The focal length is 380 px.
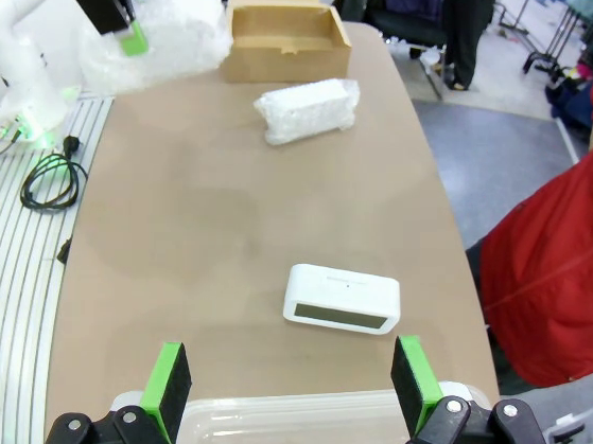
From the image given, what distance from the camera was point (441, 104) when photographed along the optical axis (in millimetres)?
2239

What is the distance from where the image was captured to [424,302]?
1.673ft

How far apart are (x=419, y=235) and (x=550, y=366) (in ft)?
1.145

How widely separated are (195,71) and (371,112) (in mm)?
441

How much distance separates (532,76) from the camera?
2.679m

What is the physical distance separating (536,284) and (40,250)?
89.8cm

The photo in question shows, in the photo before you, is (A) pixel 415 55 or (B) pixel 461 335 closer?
(B) pixel 461 335

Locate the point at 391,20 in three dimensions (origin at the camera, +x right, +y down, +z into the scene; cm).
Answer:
(54.9, -115.5, 195.8)

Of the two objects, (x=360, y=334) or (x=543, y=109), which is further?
(x=543, y=109)

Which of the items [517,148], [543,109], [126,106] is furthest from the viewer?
[543,109]

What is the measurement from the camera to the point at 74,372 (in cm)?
40.7

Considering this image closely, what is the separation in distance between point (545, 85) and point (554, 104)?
27.1cm

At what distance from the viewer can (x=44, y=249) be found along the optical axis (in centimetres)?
64.0

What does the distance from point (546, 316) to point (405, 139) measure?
1.316 ft

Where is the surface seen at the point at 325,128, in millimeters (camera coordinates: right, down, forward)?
(50, -162, 656)

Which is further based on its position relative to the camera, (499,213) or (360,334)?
(499,213)

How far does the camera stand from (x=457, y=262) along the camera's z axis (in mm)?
550

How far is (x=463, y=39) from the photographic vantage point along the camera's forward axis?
6.818 ft

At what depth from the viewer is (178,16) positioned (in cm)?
30.5

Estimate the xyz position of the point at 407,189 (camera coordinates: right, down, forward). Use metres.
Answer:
(0.184, -0.055, 0.619)

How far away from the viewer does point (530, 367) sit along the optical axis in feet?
1.934

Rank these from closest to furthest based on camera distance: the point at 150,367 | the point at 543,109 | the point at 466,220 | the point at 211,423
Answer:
the point at 211,423 < the point at 150,367 < the point at 466,220 < the point at 543,109

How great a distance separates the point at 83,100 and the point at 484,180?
1891mm
